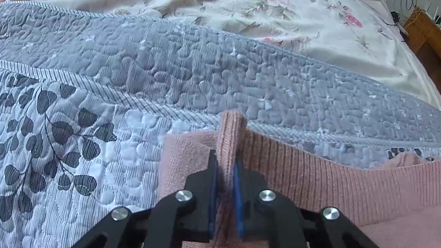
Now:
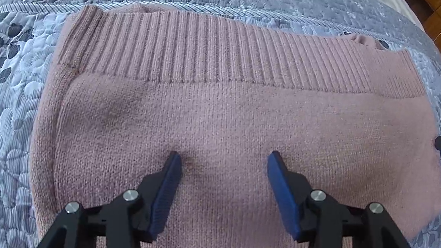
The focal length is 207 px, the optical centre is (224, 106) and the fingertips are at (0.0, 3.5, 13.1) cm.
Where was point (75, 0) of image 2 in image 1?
[163, 98]
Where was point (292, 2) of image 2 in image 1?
[356, 120]
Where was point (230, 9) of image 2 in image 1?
[312, 134]
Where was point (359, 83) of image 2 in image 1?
[399, 207]
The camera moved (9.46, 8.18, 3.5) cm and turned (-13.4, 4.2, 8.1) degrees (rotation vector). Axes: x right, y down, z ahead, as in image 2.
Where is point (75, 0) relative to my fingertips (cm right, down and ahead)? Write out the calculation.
In image 1: (163, 98)
Lens distortion: too large to triangulate
Depth by eye ≈ 18.2 cm
Right of the camera ≈ -18.5 cm
Down from the camera ≈ -13.3 cm
From the fingertips = (right, down, depth) - fingertips = (-18.5, -13.3, 18.2) - (0.0, 3.5, 13.1) = (-18.5, -16.8, 5.1) cm
Would the fingertips close on that exact spot? no
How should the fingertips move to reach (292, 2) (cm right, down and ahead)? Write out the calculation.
In image 1: (356, 120)
Lens distortion: too large to triangulate
Depth by eye ≈ 27.7 cm
Right of the camera ≈ 10.4 cm
Down from the camera ≈ -16.0 cm
From the fingertips = (right, down, depth) - fingertips = (10.4, -16.0, 27.7) - (0.0, 3.5, 13.1) = (10.4, -19.5, 14.6) cm
Would the fingertips close on that exact spot? no
